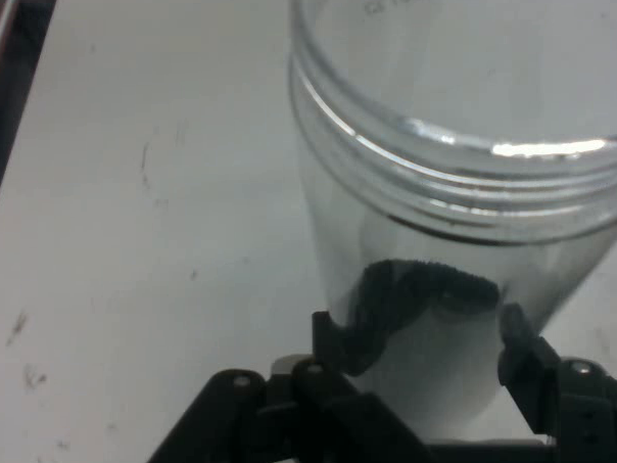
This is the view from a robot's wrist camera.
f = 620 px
**the depth at the point at (20, 14)?
1) 408mm
2) 224mm
3) 742mm**
3

**distance from the point at (20, 14) to the point at (77, 15)?
1) 289mm
2) 535mm**
1

**I'm trying to figure out if the point at (17, 388) or the point at (246, 18) is closer to the camera. Which?
1) the point at (17, 388)
2) the point at (246, 18)**
1

**Estimate the distance that separates the point at (185, 330) and the point at (17, 388).
1) 94mm
2) 282mm
3) 163mm**
1

**Identify the one closer to the camera: the point at (185, 330) or the point at (77, 15).
1) the point at (185, 330)
2) the point at (77, 15)**
1

**Pick the nearer of the point at (161, 431) and the point at (256, 72).
1) the point at (256, 72)
2) the point at (161, 431)**
2

**What's the length of the vector from the point at (256, 72) to the point at (246, 18)?
1) 60mm
2) 115mm
3) 220mm**
1

